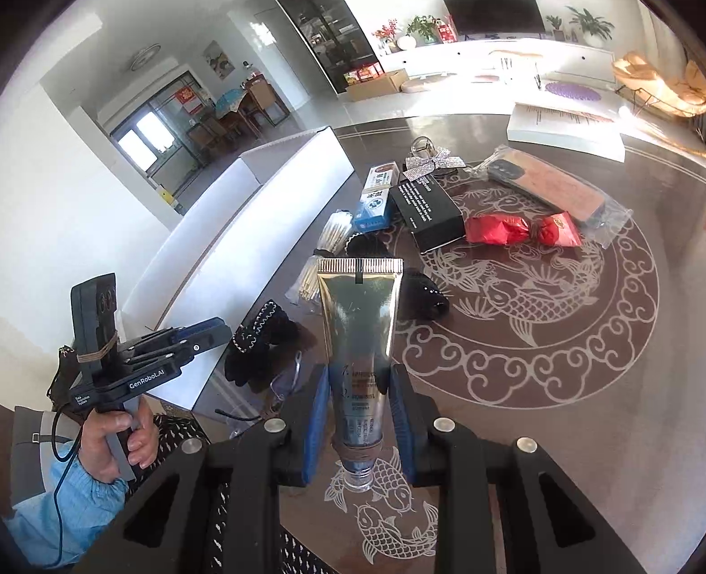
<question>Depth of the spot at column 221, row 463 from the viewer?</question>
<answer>about 2.4 inches</answer>
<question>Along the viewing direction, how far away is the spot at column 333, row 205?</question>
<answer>about 17.3 inches</answer>
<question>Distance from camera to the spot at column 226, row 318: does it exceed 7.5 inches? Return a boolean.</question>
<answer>true</answer>
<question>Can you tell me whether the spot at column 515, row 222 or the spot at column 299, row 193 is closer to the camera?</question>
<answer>the spot at column 515, row 222</answer>
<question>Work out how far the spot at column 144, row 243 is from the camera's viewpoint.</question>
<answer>about 64.2 inches</answer>
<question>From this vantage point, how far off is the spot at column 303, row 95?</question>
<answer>about 145.6 inches</answer>
